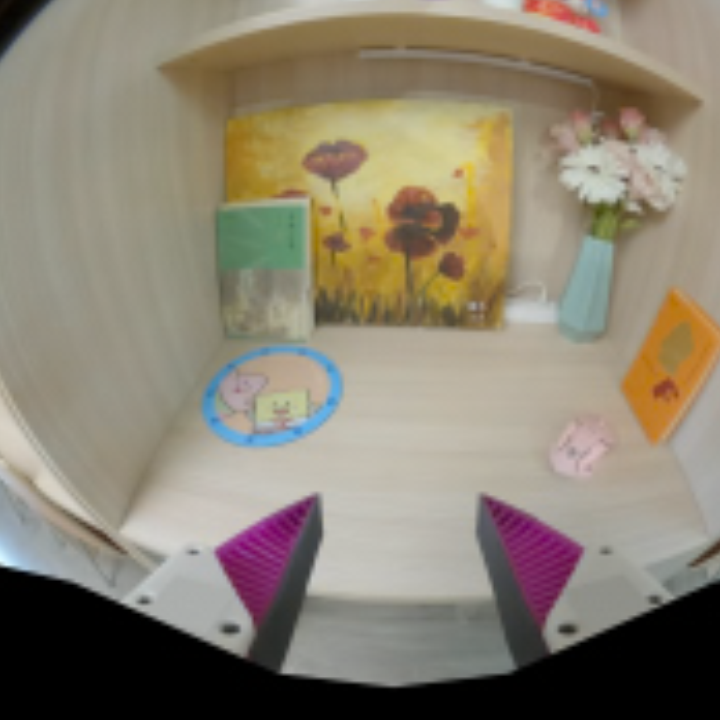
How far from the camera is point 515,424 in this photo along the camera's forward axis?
17.67 inches

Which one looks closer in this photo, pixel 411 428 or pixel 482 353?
pixel 411 428

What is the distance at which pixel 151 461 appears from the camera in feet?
1.41

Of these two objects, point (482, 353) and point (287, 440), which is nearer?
point (287, 440)

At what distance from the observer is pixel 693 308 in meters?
0.31

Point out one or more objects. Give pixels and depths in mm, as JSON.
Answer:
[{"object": "desk", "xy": [407, 436], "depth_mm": 449}, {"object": "vase", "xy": [593, 279], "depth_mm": 495}]

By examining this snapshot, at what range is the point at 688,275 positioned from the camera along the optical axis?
33.5cm

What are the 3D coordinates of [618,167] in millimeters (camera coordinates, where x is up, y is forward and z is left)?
(279, 359, -361)

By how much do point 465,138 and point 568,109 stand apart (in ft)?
0.74

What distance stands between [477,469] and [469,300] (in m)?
0.31

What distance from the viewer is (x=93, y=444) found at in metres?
0.32

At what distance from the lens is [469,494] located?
1.225 ft

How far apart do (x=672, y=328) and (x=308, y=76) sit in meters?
0.71

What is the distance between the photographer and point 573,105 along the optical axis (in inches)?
17.10

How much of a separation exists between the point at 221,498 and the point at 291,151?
1.760ft

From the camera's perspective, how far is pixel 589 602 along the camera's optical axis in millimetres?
61

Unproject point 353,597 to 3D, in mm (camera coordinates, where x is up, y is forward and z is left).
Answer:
(-230, 295, 11)

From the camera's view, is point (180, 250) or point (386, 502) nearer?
point (386, 502)
